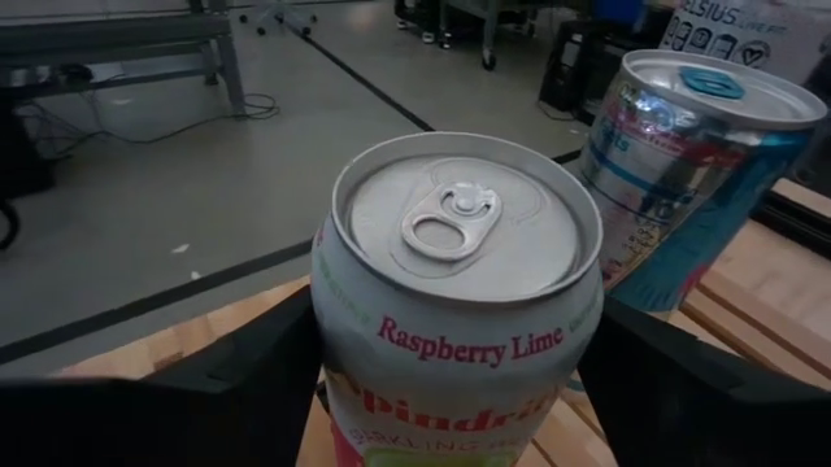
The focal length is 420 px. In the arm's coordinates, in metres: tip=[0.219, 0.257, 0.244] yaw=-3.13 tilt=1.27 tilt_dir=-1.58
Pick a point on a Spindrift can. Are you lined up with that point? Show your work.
Spindrift can: at (455, 299)
Going straight down, the gripper lands at: (456, 310)
Gap right in the image ≈ -0.006 m
Gap up in the image ≈ -0.026 m, after correcting for the viewing angle (in raw pixels, the point is above the landing spot)
Image right, in the arm's axes = (cos(yaw), sin(yaw)) = (cos(-3.13), sin(-3.13)) = (-1.000, -0.012)
Image up, in the arm's axes = (-sin(yaw), cos(yaw)) = (0.012, -1.000)
Move = gap right · image right + gap up · image up = -0.006 · (-1.000, -0.012) + (-0.026) · (0.012, -1.000) = (0.006, 0.026) m
New position = tip + move = (0.219, 0.257) + (0.006, 0.026) = (0.225, 0.283) m
Distance to move = √(0.006² + 0.026²) = 0.027 m
Lined up (within 0.02 m)? 0.027 ≥ 0.02, so no
